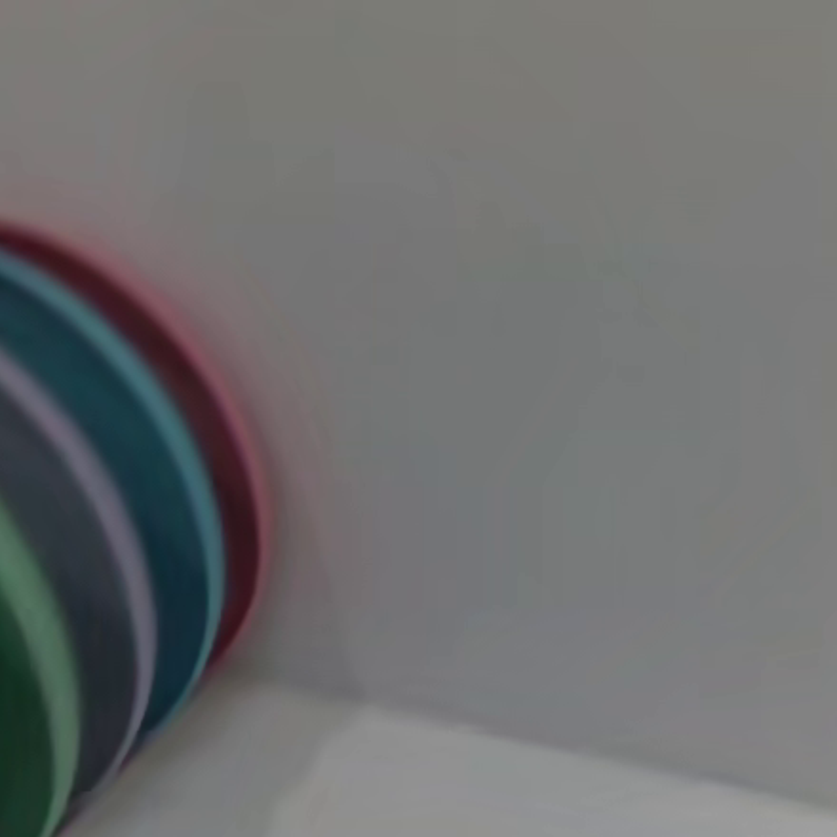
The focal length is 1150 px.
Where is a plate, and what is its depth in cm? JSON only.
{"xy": [21, 309], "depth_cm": 33.7}
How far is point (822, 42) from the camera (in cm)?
30.2
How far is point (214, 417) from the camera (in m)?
0.38
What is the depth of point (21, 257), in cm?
35.8
